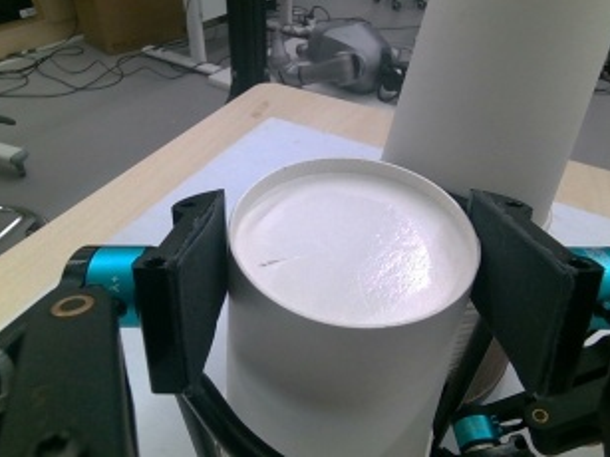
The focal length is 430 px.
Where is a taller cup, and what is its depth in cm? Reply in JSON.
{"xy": [501, 78], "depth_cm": 12.7}
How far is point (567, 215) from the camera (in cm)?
35.2
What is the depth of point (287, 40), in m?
2.285
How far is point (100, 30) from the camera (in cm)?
208.3
